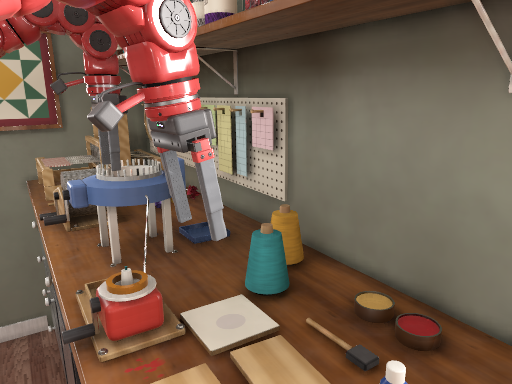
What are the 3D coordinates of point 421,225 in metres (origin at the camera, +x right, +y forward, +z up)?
(0.335, 0.806, -0.068)

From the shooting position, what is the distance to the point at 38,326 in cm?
221.5

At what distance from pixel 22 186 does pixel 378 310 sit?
1951 millimetres

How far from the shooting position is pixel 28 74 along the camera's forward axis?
1.953 meters

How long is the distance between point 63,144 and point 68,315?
1551 mm

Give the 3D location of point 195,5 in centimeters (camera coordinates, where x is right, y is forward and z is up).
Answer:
(-17.9, 118.1, 55.3)

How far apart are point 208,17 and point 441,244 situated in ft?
2.768

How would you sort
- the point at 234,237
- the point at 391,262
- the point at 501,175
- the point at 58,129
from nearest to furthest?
the point at 501,175, the point at 391,262, the point at 234,237, the point at 58,129

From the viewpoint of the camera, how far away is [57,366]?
1.944 metres

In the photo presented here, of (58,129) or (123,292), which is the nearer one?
(123,292)

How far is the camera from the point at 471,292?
0.734 metres

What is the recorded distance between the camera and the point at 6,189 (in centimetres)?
201.3

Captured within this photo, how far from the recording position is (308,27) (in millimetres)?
904

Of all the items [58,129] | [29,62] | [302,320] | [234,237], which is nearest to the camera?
[302,320]

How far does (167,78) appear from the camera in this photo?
41.6cm

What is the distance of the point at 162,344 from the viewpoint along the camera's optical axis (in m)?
0.696

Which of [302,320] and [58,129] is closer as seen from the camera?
[302,320]

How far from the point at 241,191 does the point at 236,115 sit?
276 millimetres

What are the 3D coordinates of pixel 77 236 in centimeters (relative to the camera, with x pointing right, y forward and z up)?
(-55.3, 123.3, -13.8)

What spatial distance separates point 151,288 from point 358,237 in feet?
1.667

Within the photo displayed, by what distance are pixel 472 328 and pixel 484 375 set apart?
0.438ft

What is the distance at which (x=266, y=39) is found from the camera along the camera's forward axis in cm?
109.9

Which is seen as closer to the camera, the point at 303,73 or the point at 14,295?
the point at 303,73
